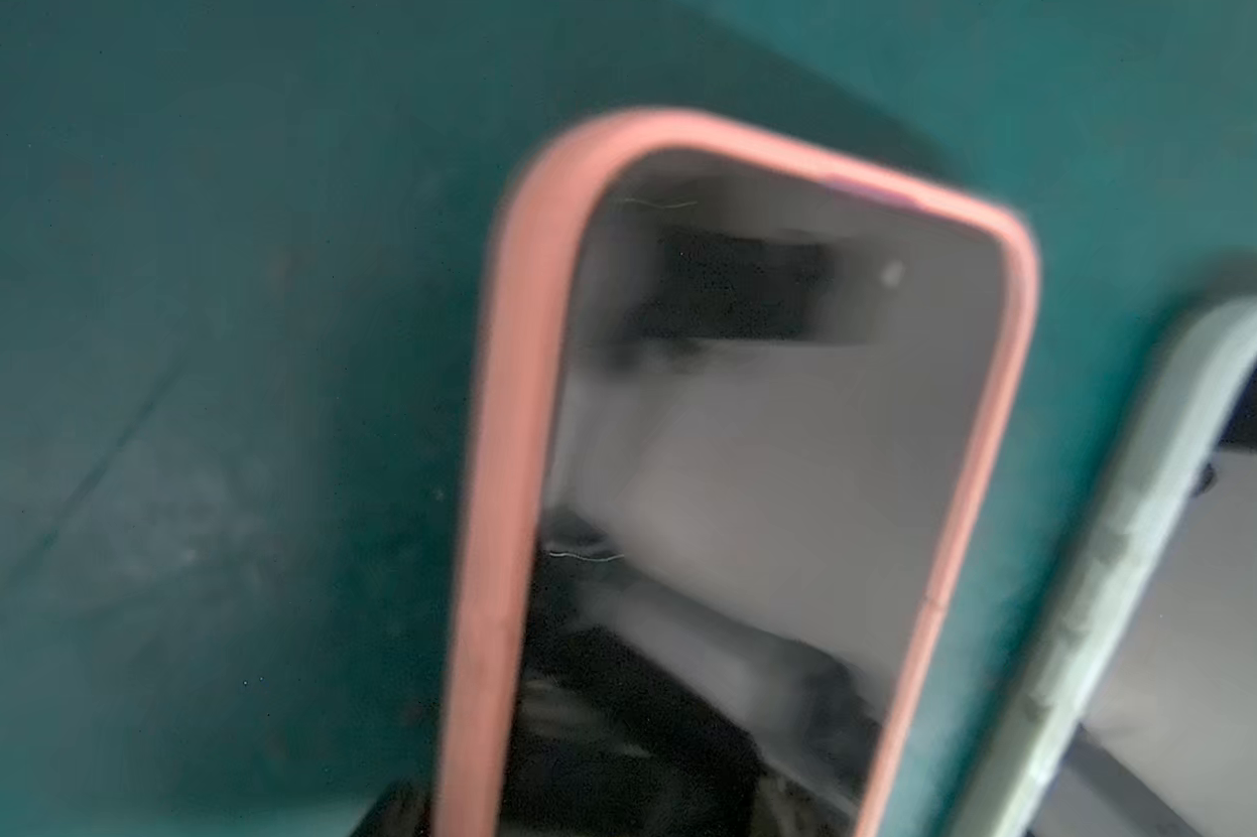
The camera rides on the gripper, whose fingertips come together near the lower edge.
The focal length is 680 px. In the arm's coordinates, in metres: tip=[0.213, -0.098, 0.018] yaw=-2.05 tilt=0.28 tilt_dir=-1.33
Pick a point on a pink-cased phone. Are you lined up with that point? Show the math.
Pink-cased phone: at (483, 614)
Spot straight below the gripper: (599, 826)
Gap right in the image ≈ -0.015 m
Gap up in the image ≈ 0.037 m
Image right, in the arm's axes = (cos(yaw), sin(yaw)) = (cos(-2.05), sin(-2.05)) = (-0.461, -0.887)
Image up, in the arm's axes = (-sin(yaw), cos(yaw)) = (0.887, -0.461)
Move = gap right * image right + gap up * image up = -0.015 * (-0.461, -0.887) + 0.037 * (0.887, -0.461) = (0.040, -0.004) m
Target = tip + move = (0.213, -0.098) + (0.040, -0.004) = (0.253, -0.102) m
Distance to move = sqrt(0.040^2 + (-0.004)^2) = 0.040 m
Lined up (within 0.02 m)? 0.040 >= 0.02, so no
